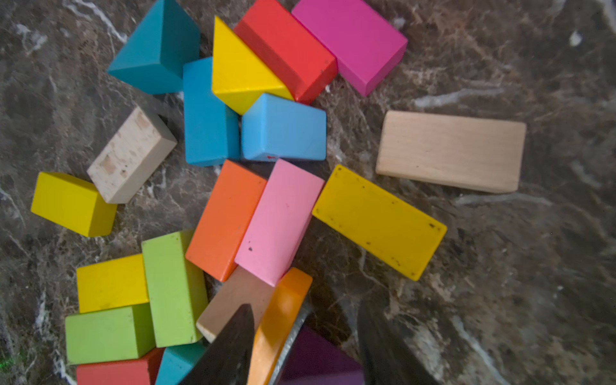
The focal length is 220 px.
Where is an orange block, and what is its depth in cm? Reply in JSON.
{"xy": [238, 187], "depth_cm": 12.4}
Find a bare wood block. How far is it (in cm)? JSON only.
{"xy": [456, 151], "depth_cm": 10.1}
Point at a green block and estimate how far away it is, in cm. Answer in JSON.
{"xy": [176, 281], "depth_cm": 12.9}
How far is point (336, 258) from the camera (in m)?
0.12
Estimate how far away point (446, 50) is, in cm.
11.7
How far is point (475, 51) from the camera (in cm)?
11.4
